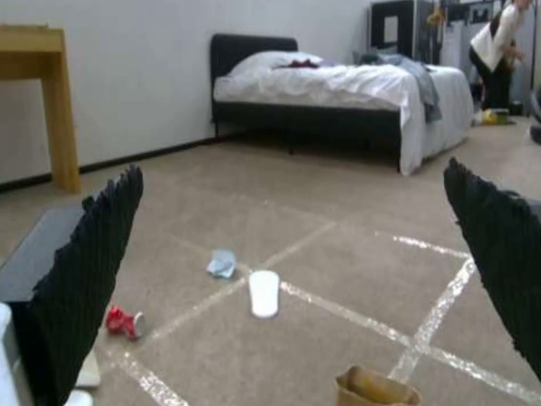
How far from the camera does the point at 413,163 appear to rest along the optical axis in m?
2.592

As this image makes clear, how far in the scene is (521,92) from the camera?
5.225m

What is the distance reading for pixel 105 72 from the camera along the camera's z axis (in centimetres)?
293.8

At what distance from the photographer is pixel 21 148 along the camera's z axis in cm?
256.5

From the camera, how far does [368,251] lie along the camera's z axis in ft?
5.176

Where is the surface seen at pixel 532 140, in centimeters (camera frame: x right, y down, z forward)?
(246.2, -44.4, 349.6)

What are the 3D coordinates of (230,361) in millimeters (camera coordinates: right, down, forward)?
(-107, 319, 1018)

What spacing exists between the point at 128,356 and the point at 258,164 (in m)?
2.069

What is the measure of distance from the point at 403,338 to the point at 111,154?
264.8cm

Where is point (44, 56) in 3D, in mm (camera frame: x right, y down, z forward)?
(-1494, -726, 2418)

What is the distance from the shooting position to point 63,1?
2.647 meters

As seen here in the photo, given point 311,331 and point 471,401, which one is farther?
point 311,331

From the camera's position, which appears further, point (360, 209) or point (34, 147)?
point (34, 147)

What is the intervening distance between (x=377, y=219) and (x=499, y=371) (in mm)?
976

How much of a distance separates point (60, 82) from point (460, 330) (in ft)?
7.922

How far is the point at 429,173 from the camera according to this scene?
2.602m

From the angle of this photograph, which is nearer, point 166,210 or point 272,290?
point 272,290

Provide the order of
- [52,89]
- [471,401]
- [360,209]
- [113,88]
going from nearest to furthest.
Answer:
[471,401] < [360,209] < [52,89] < [113,88]

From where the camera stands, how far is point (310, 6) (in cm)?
496.1

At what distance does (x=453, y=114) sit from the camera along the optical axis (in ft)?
10.569

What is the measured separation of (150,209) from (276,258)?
94.0 centimetres

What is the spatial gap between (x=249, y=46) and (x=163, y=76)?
1137 mm

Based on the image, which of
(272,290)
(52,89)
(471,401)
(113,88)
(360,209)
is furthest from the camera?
(113,88)
